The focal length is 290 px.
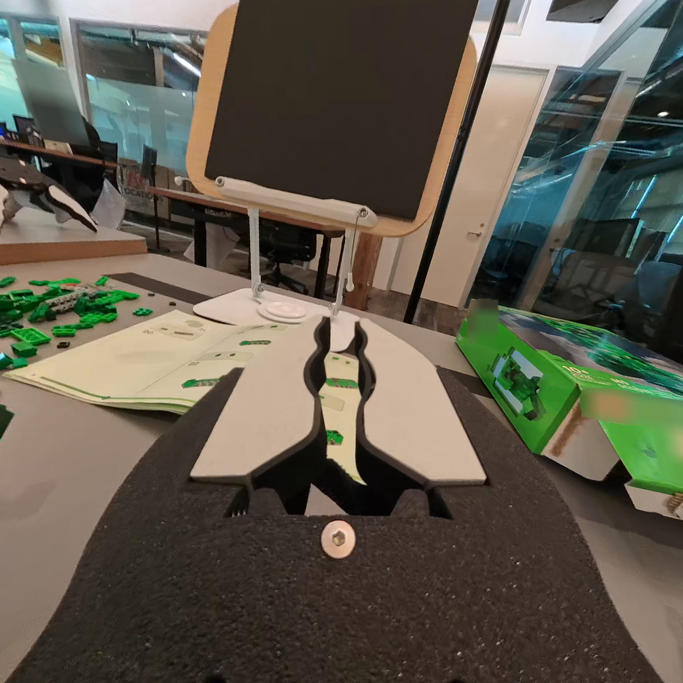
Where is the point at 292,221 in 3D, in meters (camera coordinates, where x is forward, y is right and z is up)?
(1.614, -0.273, 0.674)

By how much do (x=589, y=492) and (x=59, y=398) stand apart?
1.357ft

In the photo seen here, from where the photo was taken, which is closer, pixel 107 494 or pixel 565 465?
pixel 107 494

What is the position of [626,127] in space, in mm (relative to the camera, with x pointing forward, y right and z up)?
(3225, 3209, 2404)

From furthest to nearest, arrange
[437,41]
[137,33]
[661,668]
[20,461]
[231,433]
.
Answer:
[137,33] > [437,41] > [20,461] > [661,668] > [231,433]

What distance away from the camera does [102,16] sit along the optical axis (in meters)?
3.615

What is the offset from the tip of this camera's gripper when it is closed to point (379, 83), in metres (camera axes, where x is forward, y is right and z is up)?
(0.189, 0.044, 0.290)

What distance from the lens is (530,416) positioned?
26.5 cm

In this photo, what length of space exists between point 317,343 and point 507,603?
8.1 centimetres

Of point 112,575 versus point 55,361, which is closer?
point 112,575

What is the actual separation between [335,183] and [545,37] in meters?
3.876

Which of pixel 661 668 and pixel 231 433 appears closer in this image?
pixel 231 433

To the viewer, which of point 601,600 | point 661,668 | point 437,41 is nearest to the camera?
point 601,600

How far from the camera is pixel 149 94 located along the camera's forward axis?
392.2 centimetres

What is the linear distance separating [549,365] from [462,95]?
1.004 ft

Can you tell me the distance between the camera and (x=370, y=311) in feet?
9.355

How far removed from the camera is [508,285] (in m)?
3.568

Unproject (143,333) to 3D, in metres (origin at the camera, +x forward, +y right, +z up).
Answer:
(0.316, -0.219, 0.009)

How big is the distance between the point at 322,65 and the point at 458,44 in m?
0.154

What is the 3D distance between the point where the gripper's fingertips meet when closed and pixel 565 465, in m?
0.237

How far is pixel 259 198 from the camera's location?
360 mm

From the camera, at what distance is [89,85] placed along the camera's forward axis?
4.096 metres

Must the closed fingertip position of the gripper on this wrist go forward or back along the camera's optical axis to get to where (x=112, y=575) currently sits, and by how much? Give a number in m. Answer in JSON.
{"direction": "back", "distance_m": 0.095}

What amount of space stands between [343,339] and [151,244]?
4.204m

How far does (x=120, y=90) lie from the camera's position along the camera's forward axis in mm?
4013

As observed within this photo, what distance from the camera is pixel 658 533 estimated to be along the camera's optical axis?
20.4cm

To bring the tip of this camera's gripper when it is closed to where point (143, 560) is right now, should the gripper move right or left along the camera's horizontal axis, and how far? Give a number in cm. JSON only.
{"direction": "left", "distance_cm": 3.5}
